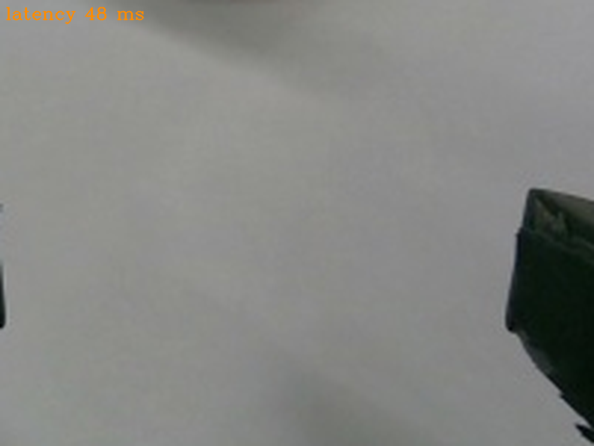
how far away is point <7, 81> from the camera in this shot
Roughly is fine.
8 inches
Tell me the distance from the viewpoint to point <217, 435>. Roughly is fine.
6 inches
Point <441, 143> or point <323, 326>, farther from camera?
point <441, 143>
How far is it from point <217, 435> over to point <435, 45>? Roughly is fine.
5 inches
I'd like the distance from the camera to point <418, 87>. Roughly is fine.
8 inches
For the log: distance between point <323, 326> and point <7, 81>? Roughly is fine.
5 inches
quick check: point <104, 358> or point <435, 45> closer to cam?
point <104, 358>
